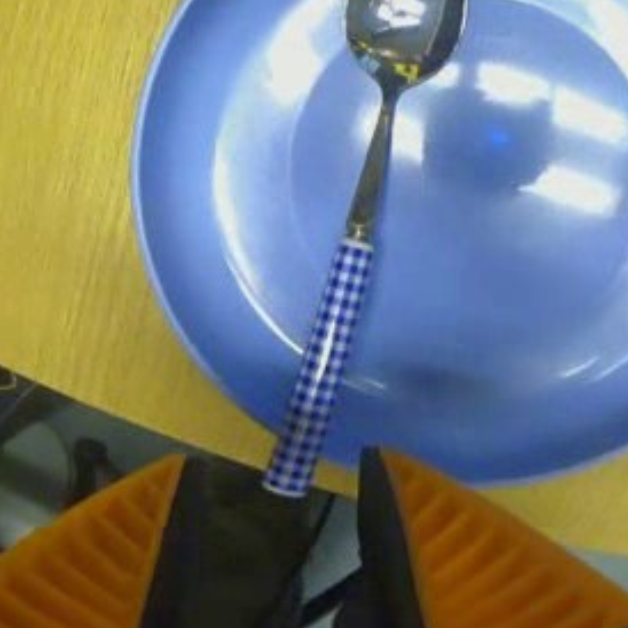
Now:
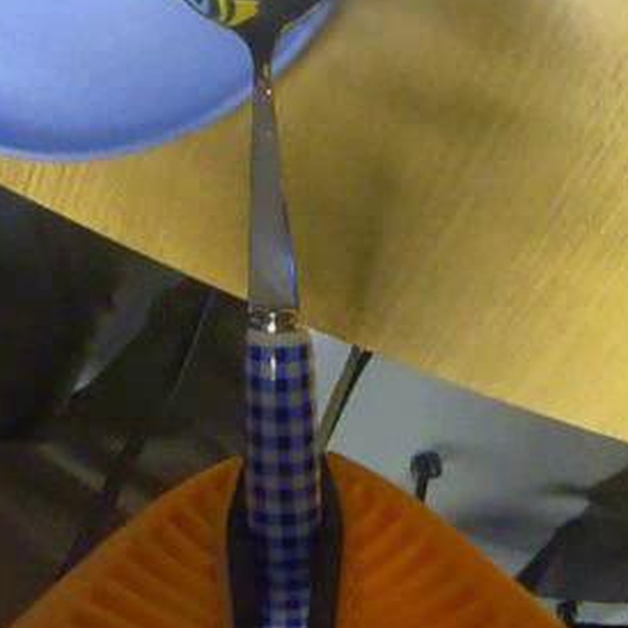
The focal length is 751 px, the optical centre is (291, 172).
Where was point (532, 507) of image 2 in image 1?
out of view
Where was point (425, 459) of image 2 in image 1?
out of view
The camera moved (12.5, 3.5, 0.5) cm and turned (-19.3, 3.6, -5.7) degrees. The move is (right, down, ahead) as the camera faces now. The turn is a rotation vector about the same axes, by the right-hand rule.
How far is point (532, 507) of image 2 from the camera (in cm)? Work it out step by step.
In image 1: out of view, so can't triangulate
Depth ≈ 119.5 cm
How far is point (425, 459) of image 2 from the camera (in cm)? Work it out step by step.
In image 1: out of view, so can't triangulate
Depth ≈ 117.8 cm
